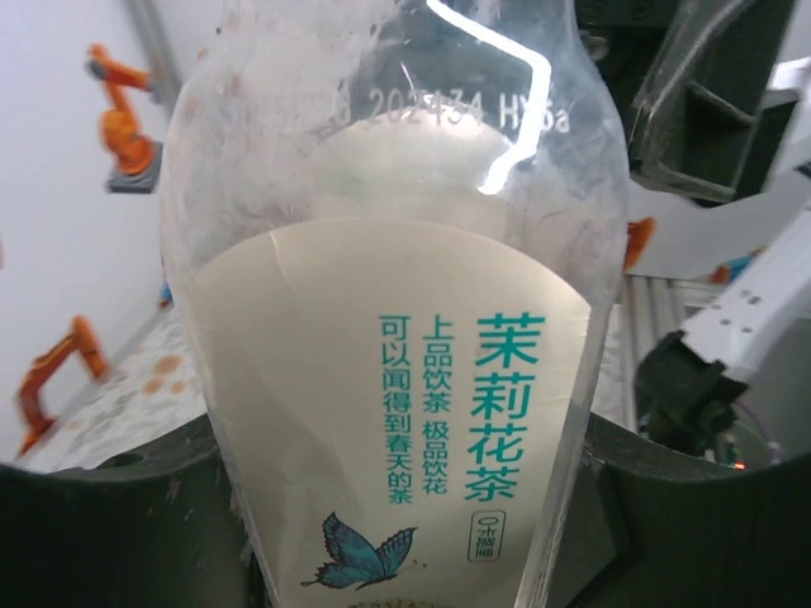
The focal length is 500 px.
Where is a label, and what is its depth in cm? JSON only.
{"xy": [393, 360], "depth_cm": 6.6}
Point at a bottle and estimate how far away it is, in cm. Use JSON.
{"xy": [395, 176], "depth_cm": 5.9}
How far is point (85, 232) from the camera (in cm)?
70.4
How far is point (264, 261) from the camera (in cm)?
6.2
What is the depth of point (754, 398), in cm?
60.3
